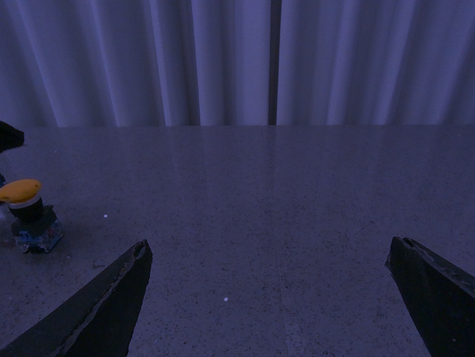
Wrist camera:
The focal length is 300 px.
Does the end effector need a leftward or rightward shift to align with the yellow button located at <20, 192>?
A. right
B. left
B
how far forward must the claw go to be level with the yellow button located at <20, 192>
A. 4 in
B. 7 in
B
